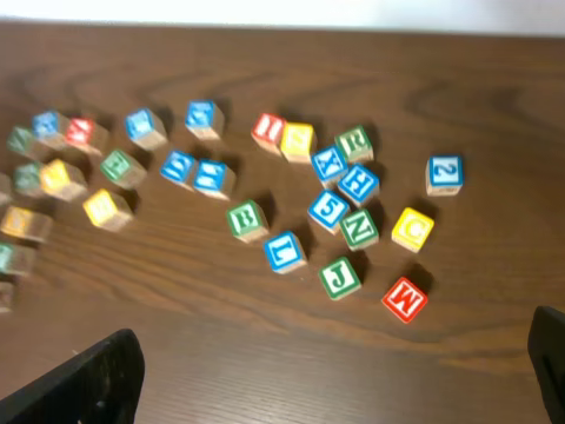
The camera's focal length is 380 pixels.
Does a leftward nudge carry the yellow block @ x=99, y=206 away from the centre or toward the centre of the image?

away from the centre

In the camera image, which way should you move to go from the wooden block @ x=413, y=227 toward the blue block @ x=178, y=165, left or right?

left

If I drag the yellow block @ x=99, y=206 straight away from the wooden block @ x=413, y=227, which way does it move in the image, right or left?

left

